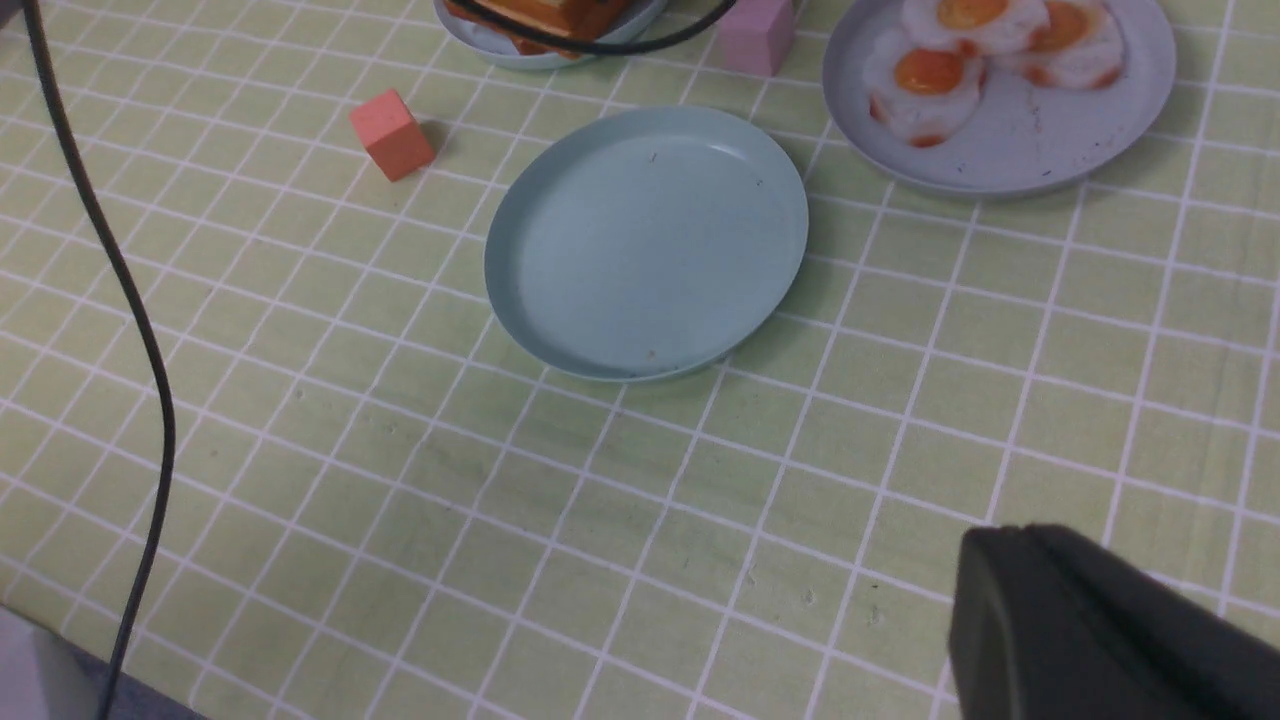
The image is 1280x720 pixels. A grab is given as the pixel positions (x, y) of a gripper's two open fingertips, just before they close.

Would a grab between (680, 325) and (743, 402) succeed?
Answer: Yes

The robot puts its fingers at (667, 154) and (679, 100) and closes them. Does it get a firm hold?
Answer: Yes

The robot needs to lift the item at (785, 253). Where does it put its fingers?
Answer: [[508, 176], [579, 198]]

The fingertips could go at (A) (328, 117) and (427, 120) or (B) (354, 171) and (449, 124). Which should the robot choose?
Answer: B

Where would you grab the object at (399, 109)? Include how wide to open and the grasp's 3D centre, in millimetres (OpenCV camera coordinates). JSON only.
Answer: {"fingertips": [[363, 166], [438, 124]], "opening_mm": 57, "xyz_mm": [-172, -154, 606]}

